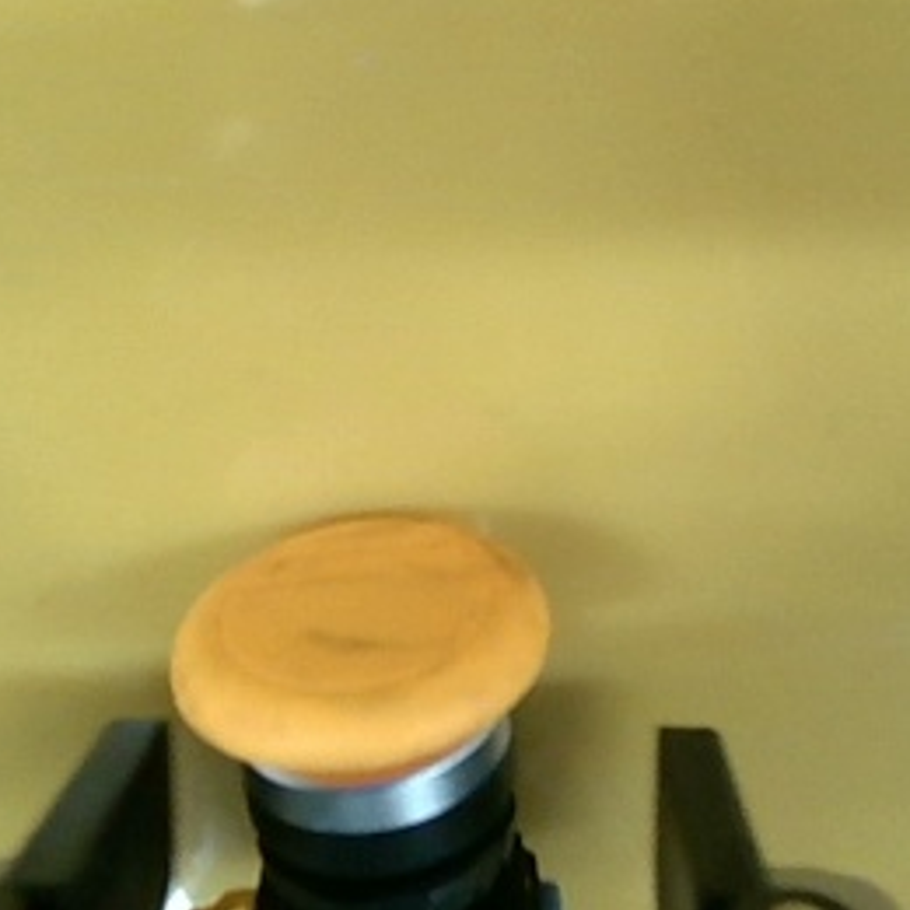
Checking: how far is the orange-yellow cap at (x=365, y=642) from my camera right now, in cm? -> 14.0 centimeters or so.
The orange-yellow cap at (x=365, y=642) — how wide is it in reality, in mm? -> About 39 millimeters across.
